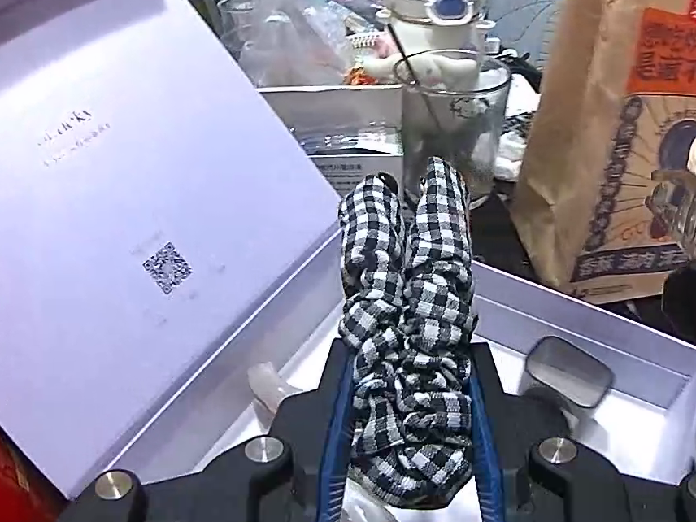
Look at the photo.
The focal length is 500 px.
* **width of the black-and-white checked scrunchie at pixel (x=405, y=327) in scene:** 3.0 centimetres
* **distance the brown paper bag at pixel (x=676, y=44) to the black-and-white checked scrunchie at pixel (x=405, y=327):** 19.8 centimetres
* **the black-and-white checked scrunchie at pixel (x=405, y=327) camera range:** 11.2 centimetres
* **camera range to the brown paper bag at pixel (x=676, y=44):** 20.7 centimetres
